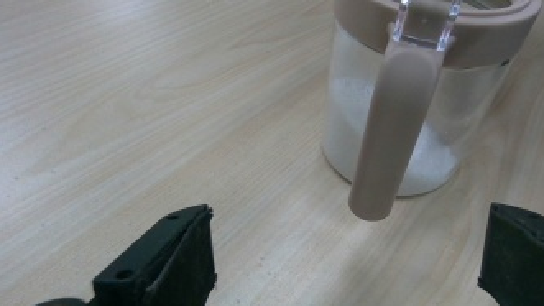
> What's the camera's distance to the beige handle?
0.119 metres
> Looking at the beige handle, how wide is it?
0.018 metres
